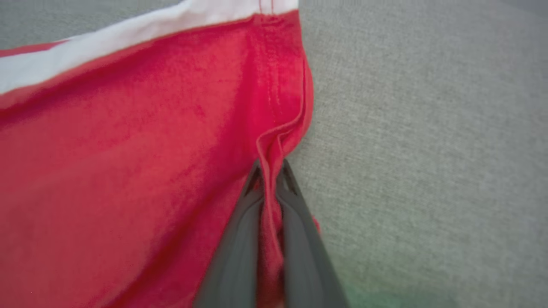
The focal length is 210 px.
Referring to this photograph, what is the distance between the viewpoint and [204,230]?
3.48 inches

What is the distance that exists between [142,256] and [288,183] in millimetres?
67

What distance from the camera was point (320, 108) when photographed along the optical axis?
106 mm

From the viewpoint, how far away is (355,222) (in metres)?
0.091

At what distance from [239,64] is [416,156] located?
3.90 inches

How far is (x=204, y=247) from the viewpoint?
3.38 inches

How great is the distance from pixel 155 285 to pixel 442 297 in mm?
120

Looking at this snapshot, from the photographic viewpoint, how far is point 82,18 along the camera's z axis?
123 millimetres

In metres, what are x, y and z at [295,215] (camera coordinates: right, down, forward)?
(0.007, 0.022, 0.071)

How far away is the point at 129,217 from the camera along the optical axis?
88 mm

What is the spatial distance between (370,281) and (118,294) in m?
0.103

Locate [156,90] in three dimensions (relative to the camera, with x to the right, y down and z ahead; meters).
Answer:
(-0.059, -0.031, 0.105)

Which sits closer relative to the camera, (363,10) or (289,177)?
(289,177)

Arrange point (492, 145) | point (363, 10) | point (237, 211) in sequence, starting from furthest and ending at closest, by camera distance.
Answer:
point (363, 10) > point (492, 145) > point (237, 211)

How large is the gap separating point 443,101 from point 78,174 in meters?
0.184

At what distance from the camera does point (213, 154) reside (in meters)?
0.095

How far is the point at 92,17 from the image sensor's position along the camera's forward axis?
0.404ft

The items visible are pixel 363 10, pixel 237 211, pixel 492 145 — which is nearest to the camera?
pixel 237 211

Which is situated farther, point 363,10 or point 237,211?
point 363,10

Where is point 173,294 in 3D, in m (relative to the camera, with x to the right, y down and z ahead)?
(-0.040, 0.057, 0.081)

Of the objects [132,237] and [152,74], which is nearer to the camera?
[132,237]

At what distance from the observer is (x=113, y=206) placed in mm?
89
